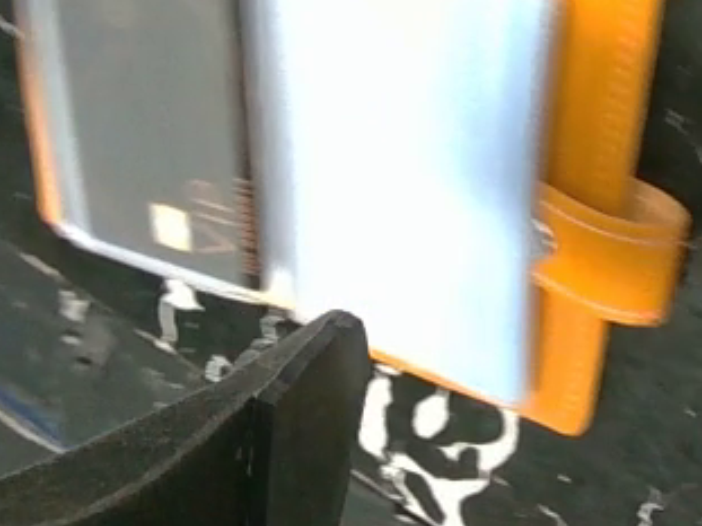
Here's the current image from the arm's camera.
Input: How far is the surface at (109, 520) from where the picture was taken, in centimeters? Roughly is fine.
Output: 8 cm.
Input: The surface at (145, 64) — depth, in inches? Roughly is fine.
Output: 9 in.
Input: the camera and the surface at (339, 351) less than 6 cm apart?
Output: No.
